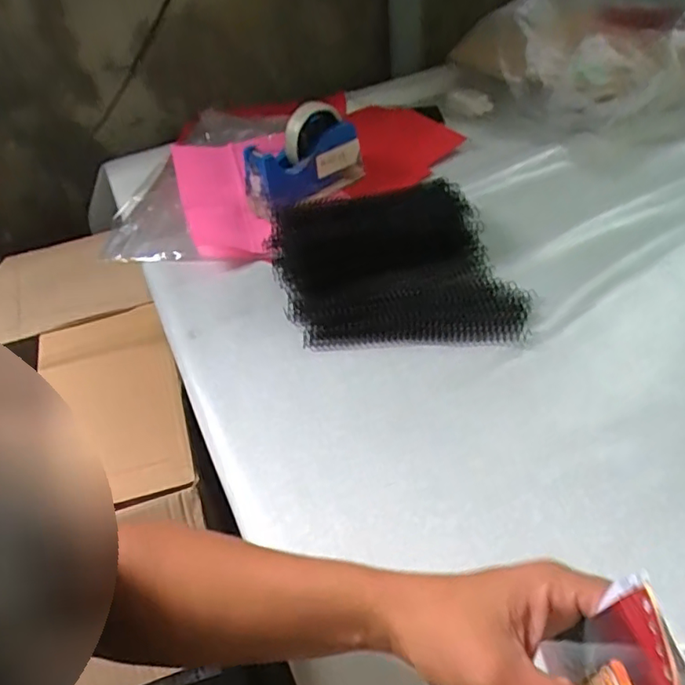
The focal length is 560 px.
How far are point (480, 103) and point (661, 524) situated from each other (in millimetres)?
766

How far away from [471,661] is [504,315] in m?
0.383

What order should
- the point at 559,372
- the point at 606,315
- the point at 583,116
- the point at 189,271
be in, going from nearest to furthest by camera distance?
the point at 559,372
the point at 606,315
the point at 189,271
the point at 583,116

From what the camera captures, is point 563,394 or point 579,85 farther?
point 579,85

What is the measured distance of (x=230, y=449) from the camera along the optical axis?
48.6 cm

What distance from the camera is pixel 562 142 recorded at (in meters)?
0.794

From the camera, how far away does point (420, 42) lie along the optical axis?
1126 mm

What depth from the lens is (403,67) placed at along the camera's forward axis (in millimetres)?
1165

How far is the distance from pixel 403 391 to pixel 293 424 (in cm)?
10.5

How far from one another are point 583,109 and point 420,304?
16.32 inches

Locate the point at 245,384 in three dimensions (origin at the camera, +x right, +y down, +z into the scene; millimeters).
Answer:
(-94, 40, 543)

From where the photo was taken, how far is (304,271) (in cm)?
60.8

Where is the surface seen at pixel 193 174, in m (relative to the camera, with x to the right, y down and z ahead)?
(-0.271, -0.305, 1.015)

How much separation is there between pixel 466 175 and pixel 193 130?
0.556 m

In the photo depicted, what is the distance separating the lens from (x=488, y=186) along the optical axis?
74.1 cm

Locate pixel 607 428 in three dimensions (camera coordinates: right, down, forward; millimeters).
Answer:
(216, 70, 458)

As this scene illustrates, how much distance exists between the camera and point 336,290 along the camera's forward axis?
0.620m

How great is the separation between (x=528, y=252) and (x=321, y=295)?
9.65 inches

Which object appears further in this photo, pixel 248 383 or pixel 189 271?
pixel 189 271

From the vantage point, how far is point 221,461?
474 millimetres

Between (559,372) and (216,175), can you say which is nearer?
(559,372)

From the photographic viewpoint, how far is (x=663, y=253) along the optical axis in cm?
62.4

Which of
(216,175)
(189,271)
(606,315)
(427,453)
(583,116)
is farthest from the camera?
(216,175)
